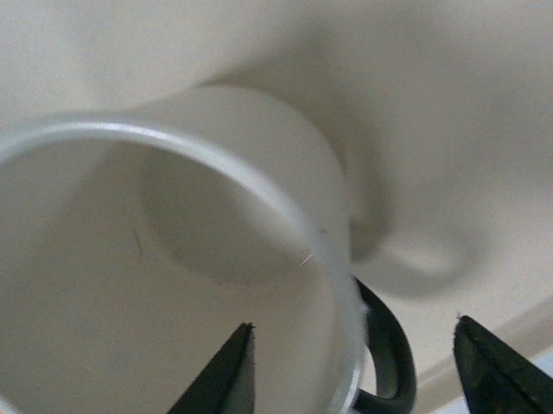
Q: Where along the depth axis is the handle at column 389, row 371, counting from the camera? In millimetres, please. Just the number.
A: 120
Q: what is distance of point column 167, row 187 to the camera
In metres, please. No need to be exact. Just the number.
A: 0.17
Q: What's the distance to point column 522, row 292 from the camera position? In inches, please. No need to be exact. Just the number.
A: 7
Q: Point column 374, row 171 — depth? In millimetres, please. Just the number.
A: 158
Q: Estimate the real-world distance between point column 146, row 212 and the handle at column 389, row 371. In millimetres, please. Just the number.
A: 109
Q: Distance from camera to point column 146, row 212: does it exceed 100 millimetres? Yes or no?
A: yes
